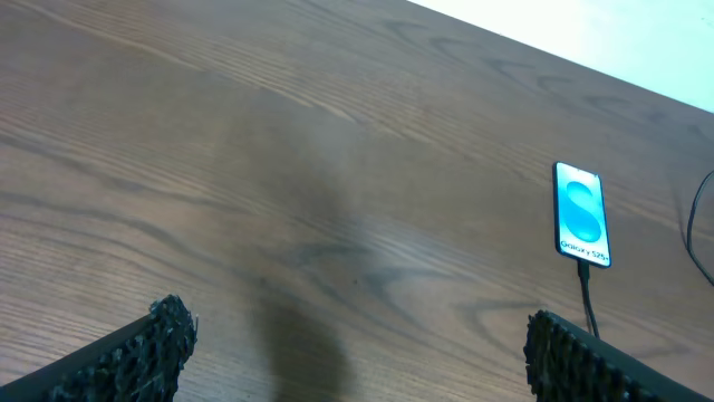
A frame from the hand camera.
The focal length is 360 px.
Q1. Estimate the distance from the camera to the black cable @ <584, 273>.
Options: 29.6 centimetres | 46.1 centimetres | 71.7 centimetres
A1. 46.1 centimetres

